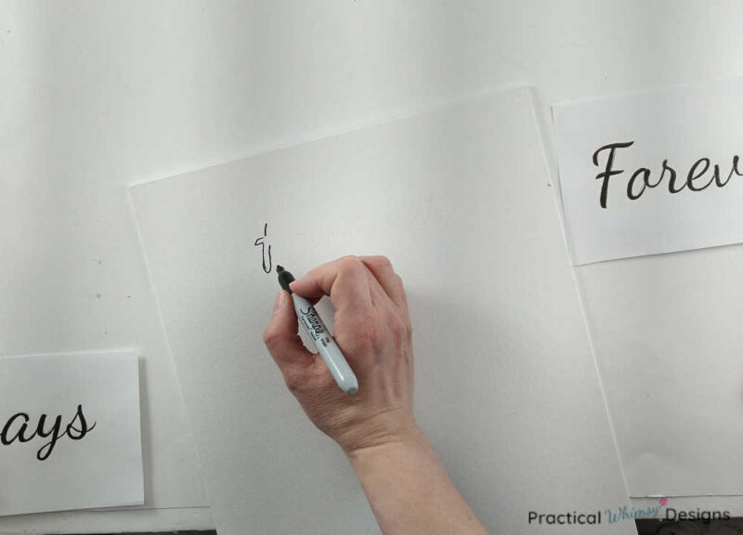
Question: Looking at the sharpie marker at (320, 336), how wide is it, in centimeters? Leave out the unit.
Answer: 1.3

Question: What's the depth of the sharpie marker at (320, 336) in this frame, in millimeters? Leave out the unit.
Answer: 463

